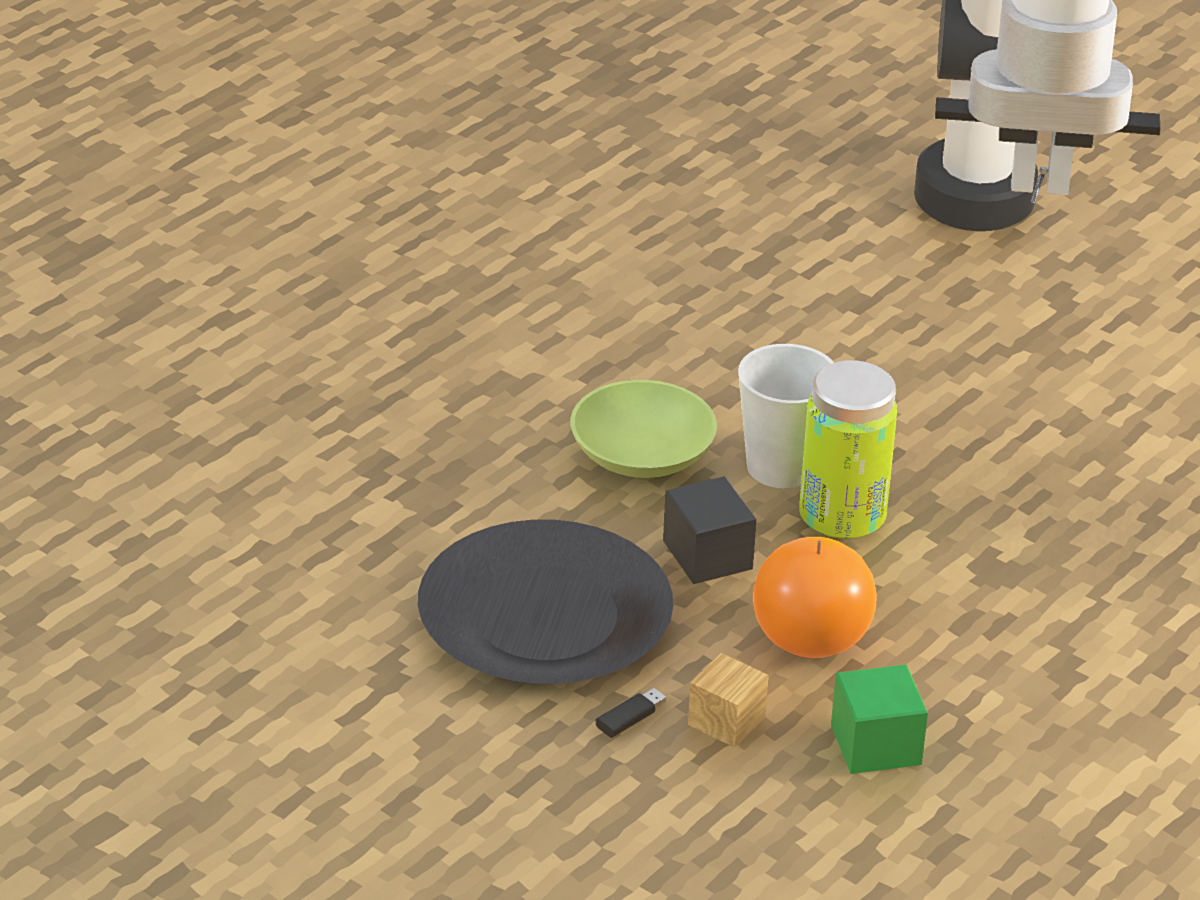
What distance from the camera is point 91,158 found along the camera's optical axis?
270.6 centimetres

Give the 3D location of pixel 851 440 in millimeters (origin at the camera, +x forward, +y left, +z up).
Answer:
(2281, -172, 7)

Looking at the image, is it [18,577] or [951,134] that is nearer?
[18,577]

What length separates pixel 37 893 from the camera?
6.700ft

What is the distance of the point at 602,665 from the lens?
2.205 metres

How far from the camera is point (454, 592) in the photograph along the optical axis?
2.266 meters

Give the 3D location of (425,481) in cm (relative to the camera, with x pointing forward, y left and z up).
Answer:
(237.9, 12.5, -2.2)

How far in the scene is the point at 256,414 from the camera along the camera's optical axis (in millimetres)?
2437

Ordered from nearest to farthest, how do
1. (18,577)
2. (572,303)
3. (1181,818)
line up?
(1181,818) → (18,577) → (572,303)

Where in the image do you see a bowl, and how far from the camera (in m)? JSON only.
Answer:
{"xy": [643, 427], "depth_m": 2.431}

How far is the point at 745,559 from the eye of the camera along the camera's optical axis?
2.300 metres

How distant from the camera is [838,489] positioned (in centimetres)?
230.7

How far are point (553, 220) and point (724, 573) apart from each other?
45.9cm

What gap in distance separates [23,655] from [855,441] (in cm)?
58.0

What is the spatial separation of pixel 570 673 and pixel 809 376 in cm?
32.3

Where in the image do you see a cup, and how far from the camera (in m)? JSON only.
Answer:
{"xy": [777, 410], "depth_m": 2.332}

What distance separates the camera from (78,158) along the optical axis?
270.5cm

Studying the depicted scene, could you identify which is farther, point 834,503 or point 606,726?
point 834,503

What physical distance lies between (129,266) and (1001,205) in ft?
2.254
